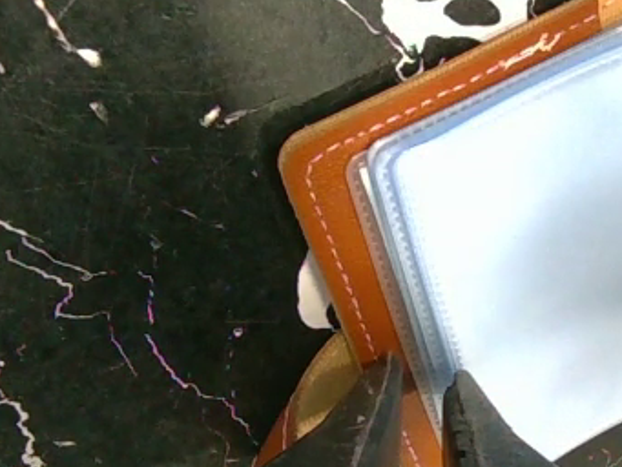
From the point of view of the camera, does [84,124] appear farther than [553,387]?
No

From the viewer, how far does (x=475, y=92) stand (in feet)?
0.395

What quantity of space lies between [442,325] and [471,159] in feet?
0.104

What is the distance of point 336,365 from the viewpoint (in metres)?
0.141

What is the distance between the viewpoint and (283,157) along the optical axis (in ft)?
0.384

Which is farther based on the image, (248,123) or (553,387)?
(553,387)

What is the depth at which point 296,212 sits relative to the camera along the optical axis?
0.121m

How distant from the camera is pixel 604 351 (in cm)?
15.6

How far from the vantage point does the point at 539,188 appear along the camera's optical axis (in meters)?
0.130

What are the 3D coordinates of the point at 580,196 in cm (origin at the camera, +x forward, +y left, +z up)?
(13.4, -4.8, 0.7)

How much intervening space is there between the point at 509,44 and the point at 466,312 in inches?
1.85

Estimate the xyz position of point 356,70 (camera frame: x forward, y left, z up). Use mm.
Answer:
(120, -7, 24)

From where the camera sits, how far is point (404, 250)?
0.128 m

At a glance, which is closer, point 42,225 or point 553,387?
point 42,225

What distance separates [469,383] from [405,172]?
3.6cm

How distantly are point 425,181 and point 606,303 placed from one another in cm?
5.4

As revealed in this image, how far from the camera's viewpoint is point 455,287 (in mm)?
135

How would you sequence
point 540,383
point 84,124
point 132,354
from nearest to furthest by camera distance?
point 84,124 → point 132,354 → point 540,383

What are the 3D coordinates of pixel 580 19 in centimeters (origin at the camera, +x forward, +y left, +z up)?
(12.3, -4.3, 3.4)

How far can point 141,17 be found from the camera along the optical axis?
0.106m

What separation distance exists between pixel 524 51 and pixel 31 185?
0.074m

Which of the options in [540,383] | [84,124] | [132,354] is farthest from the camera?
[540,383]
